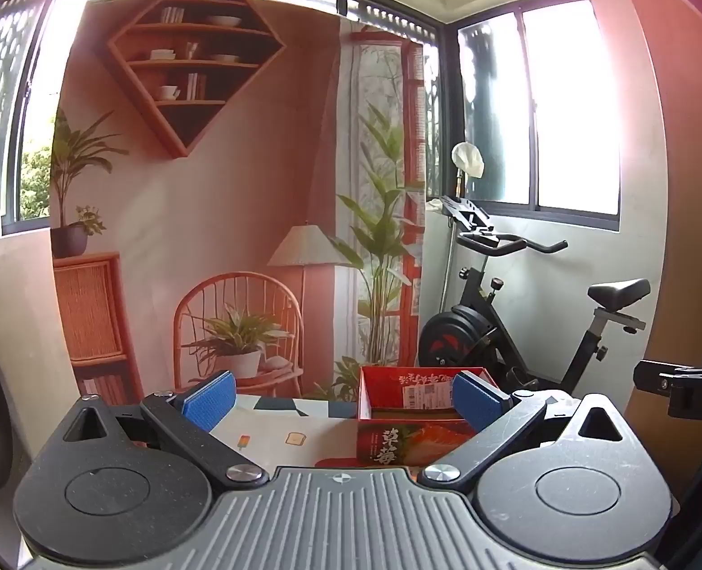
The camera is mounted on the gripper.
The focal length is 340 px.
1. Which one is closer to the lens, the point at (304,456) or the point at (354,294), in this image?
point at (304,456)
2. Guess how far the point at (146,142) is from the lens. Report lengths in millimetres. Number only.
715
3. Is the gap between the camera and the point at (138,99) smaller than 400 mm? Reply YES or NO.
NO
